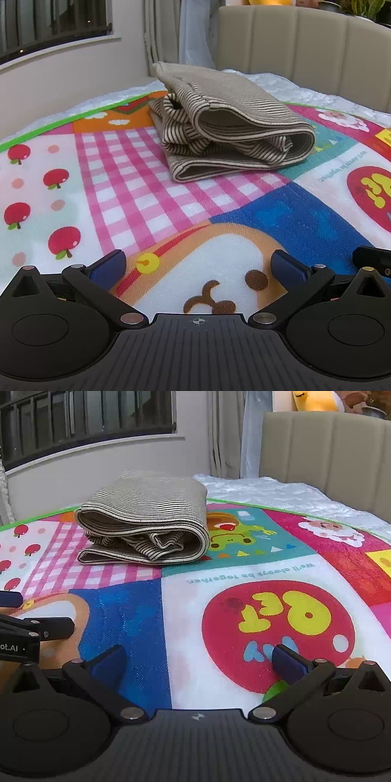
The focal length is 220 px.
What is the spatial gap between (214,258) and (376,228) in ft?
0.54

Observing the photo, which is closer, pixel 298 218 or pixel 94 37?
pixel 298 218

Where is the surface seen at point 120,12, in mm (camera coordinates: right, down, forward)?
(-517, -1263, 1114)

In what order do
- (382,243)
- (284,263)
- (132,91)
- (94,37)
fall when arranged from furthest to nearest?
(94,37), (132,91), (382,243), (284,263)

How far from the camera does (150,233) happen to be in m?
0.18

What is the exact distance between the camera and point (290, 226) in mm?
181

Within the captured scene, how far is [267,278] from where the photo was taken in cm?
14.3

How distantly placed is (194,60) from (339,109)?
1.27 meters

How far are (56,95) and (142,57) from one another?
0.70 meters

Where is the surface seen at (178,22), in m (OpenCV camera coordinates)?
(-0.125, -1.262, 1.297)

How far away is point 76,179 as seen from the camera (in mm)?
231

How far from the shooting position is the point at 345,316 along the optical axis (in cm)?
5.2

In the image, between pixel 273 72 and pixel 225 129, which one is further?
pixel 273 72

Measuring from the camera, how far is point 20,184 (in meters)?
0.21

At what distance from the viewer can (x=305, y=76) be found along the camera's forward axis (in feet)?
2.22

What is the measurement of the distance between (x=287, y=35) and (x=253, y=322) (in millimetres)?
918

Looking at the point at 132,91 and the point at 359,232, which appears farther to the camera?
the point at 132,91

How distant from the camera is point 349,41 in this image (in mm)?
494

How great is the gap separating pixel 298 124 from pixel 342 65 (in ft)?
2.10

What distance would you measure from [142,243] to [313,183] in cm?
18.4

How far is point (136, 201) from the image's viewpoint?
0.687 feet

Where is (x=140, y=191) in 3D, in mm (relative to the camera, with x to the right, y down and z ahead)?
(-54, -4, 219)

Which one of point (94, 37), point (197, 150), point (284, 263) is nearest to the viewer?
point (284, 263)
